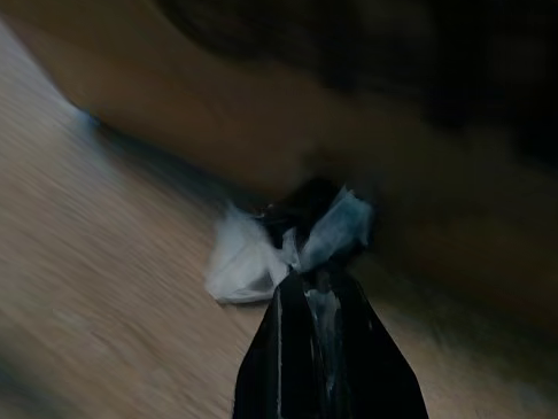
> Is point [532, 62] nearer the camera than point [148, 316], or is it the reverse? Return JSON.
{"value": "point [532, 62]"}
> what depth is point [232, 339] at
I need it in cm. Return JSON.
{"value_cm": 16.0}
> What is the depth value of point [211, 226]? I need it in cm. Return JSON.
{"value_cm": 18.6}
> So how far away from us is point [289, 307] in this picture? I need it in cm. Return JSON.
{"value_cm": 8.5}
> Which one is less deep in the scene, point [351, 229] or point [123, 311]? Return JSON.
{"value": "point [351, 229]"}
